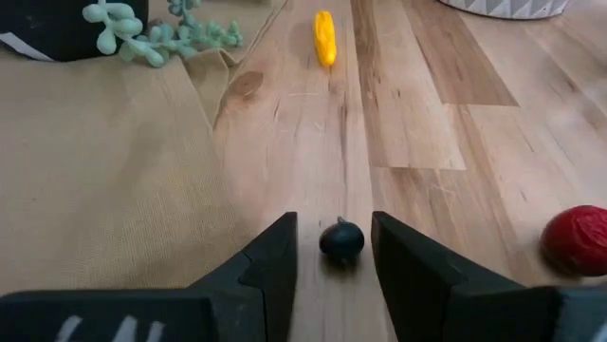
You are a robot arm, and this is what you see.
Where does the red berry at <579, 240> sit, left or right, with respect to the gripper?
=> right
